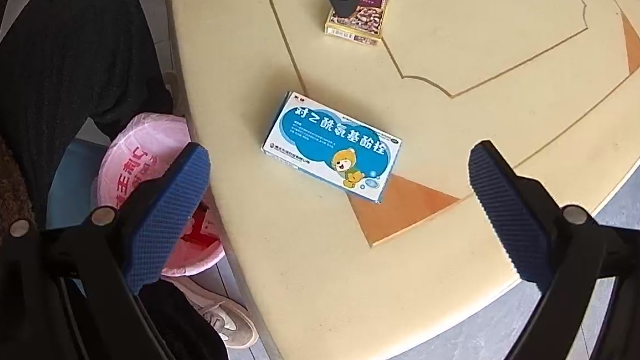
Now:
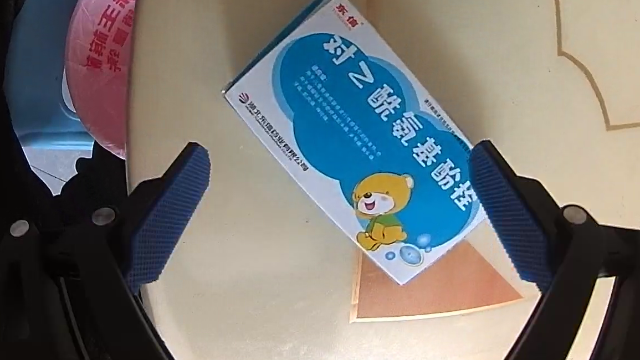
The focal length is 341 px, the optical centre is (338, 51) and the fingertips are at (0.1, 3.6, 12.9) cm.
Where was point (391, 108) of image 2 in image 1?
[330, 125]
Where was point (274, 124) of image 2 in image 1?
[289, 150]
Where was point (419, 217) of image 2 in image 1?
[365, 164]
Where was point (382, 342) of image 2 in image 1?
[394, 253]
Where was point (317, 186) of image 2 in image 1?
[316, 168]
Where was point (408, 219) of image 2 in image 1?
[360, 166]
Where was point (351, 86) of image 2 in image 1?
[311, 123]
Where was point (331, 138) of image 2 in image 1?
[313, 145]
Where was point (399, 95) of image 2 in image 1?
[331, 119]
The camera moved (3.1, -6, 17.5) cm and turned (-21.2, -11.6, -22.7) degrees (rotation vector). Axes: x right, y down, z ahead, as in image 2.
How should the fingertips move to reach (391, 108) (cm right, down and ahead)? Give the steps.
Same point in image 1: (330, 125)
Lens distortion: small
With the camera's turn undone = (330, 125) rotated by (21.2, 11.6, 22.7) degrees = (395, 5)
Parallax in y = 5 - 108 = -103 px
Pixels from centre = 5 - 51 = -46 px
Depth = (focal length * move down - pixels from centre * move ahead) / parallax = (341 * (-6) - (-46) * 17.5) / (-103) = (-2046 - (-805)) / (-103) = -1241 / (-103) = 12.0 cm
Right of the camera = (x - centre x) * depth / focal length = (391 - 338) * 12.0 / 341 = 1.9 cm
Down from the camera = (y - centre y) * depth / focal length = (108 - 51) * 12.0 / 341 = 2.0 cm
Offset = (right, down, depth) - fingertips = (1.9, 2.0, 12.0) - (0.1, 3.6, 12.9) = (1.8, -1.6, -0.9) cm
Between the fingers? no
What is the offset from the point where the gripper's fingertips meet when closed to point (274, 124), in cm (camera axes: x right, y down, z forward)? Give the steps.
Same point in image 1: (289, 150)
Lens distortion: small
With the camera's turn undone = (289, 150) rotated by (21.2, 11.6, 22.7) degrees = (349, 11)
Parallax in y = 11 - 124 = -113 px
Pixels from centre = 11 - 51 = -40 px
Depth = (focal length * move down - pixels from centre * move ahead) / parallax = (341 * (-6) - (-40) * 17.5) / (-113) = (-2046 - (-700)) / (-113) = -1346 / (-113) = 11.9 cm
Right of the camera = (x - centre x) * depth / focal length = (274 - 338) * 11.9 / 341 = -2.2 cm
Down from the camera = (y - centre y) * depth / focal length = (124 - 51) * 11.9 / 341 = 2.5 cm
Offset = (right, down, depth) - fingertips = (-2.2, 2.5, 11.9) - (0.1, 3.6, 12.9) = (-2.3, -1.1, -1.0) cm
Between the fingers? maybe
